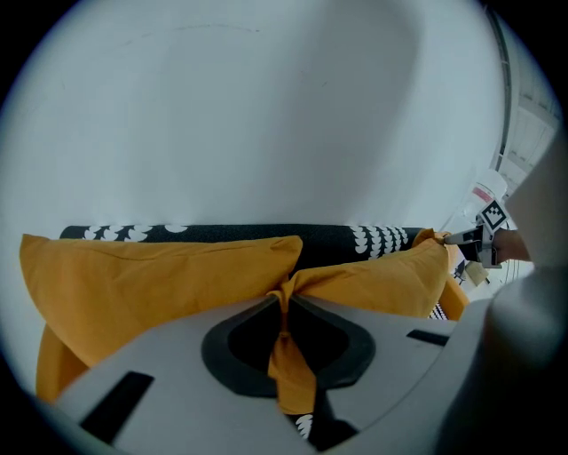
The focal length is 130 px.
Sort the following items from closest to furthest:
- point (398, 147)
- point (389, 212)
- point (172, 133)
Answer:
point (172, 133), point (398, 147), point (389, 212)

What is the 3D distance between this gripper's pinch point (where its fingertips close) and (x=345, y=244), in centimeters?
22.1

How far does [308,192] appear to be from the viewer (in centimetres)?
23.6

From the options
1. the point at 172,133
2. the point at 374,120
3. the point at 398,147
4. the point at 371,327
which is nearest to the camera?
the point at 371,327

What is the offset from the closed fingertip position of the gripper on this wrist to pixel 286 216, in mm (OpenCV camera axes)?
(0, -75, 146)

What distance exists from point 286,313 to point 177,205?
22.1 cm

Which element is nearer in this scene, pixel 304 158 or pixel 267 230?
pixel 304 158

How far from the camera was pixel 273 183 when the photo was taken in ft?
0.685

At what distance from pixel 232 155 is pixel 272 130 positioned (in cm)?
6.6

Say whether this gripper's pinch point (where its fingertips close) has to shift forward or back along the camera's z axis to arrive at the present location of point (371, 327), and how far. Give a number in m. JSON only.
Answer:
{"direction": "back", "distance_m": 0.059}

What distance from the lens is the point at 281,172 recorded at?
0.201 m

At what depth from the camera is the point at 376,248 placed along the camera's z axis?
1.063 ft

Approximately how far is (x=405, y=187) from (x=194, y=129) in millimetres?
489

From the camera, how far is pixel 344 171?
22.5 centimetres

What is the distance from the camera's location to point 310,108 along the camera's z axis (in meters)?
0.148

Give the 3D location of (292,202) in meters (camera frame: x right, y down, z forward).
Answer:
(0.018, -0.046, 0.240)

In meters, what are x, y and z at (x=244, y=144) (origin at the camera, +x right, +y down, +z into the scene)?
(-0.051, -0.113, 0.161)

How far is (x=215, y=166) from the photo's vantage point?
0.169m

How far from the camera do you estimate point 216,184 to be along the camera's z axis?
0.185 meters

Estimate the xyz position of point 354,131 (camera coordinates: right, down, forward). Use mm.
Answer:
(120, -160, 179)

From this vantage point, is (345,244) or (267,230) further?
(345,244)

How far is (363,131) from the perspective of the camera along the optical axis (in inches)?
7.13

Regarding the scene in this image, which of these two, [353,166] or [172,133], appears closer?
[172,133]

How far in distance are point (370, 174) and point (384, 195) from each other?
0.096m

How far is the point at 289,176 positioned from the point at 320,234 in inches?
5.26

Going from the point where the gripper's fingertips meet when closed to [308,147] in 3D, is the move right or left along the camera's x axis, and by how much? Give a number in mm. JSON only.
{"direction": "right", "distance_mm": 32}

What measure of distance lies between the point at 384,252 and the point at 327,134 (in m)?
0.358
